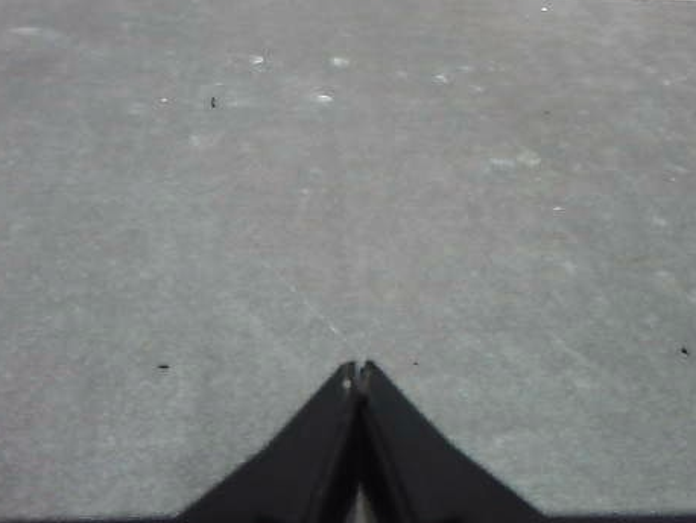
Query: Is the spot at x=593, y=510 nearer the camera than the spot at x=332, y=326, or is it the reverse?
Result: Going with the spot at x=593, y=510.
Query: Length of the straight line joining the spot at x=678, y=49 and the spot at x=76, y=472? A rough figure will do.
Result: Estimated: 24 inches.
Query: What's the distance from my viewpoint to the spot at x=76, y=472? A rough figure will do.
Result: About 9 inches from the camera.
